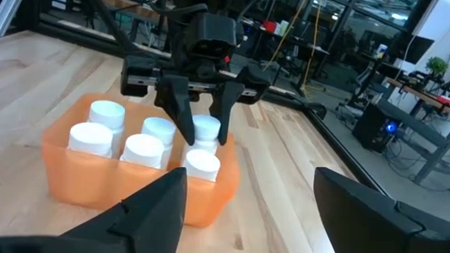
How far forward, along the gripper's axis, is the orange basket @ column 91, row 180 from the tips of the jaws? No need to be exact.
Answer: Around 12 cm.
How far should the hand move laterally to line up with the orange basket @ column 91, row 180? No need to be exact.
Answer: 13 cm left.
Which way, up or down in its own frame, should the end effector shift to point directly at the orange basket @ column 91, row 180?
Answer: Down.
